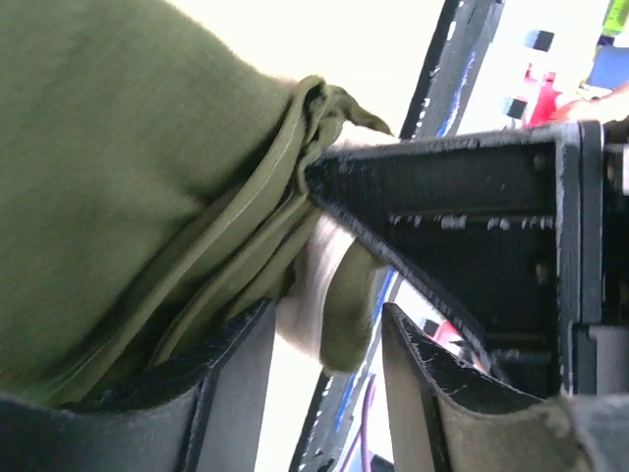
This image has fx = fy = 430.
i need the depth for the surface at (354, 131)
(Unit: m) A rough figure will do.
Approximately 0.15 m.
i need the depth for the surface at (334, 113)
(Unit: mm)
Somewhere near 139 mm.
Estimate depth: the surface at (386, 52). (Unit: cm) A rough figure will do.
Estimated at 18 cm.
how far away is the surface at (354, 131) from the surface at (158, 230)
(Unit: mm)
Around 76 mm.
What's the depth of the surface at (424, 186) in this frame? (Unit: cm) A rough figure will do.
Maybe 12 cm.
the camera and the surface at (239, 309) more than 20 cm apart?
no
